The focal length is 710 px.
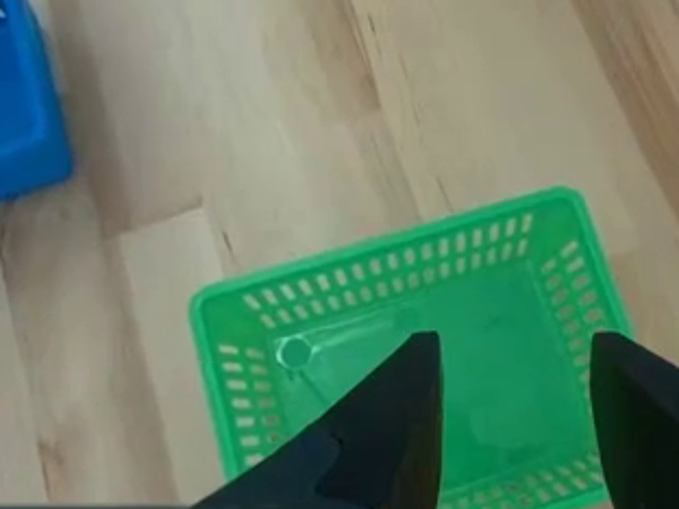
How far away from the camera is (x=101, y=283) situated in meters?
0.34

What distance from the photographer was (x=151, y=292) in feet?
1.09

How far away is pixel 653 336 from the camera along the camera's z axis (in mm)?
303

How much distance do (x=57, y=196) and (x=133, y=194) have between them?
0.03 meters

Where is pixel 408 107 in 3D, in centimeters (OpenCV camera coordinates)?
(3.4, -7.1, 34.2)

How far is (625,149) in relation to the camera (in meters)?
0.33

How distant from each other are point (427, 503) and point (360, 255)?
0.18 m

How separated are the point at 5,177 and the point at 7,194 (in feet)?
0.07

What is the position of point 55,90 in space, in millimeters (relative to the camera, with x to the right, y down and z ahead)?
(-133, -79, 362)

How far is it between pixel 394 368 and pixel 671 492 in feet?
0.12

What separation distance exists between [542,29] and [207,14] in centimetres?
16.8

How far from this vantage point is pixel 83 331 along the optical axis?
0.33 metres

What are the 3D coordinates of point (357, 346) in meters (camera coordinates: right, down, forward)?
(0.009, 0.040, 0.315)

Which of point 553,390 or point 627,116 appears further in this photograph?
point 627,116

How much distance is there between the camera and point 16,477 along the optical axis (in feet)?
1.04

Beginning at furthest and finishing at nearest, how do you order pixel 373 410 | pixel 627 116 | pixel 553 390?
pixel 627 116 → pixel 553 390 → pixel 373 410

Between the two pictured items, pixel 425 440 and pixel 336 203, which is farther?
pixel 336 203

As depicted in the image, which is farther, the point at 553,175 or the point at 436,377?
the point at 553,175

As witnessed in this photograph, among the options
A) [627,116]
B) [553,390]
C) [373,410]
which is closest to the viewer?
[373,410]

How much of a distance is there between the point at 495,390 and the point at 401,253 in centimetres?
7.8

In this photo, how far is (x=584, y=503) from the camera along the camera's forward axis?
239mm

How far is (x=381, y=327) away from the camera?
31.5cm

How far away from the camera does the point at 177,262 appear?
33.5cm
